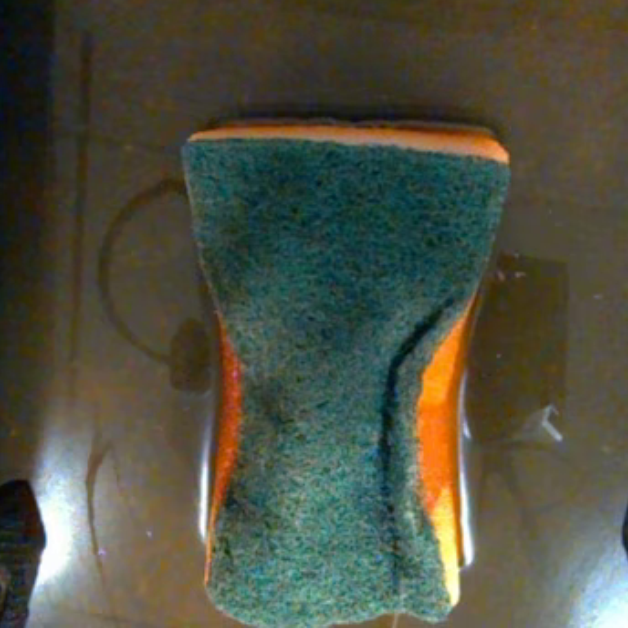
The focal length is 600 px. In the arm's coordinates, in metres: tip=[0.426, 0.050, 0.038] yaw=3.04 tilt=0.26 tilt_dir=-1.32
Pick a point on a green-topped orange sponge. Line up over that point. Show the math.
Green-topped orange sponge: at (345, 366)
Going straight down, the gripper lands at: (340, 467)
Error right in the picture: about 0.001 m
Error up in the picture: about 0.020 m
Picture right, in the arm's axes = (cos(yaw), sin(yaw)) = (cos(3.04), sin(3.04)) = (-0.995, 0.101)
Picture up, in the arm's axes = (-sin(yaw), cos(yaw)) = (-0.101, -0.995)
Move = error right * picture right + error up * picture up = 0.001 * (-0.995, 0.101) + 0.020 * (-0.101, -0.995) = (-0.003, -0.020) m
Target = tip + move = (0.426, 0.050) + (-0.003, -0.020) = (0.423, 0.030) m
Distance to move = sqrt((-0.003)^2 + (-0.020)^2) = 0.02022 m
Already lined up (within 0.02 m)? 0.02022 >= 0.02, so no
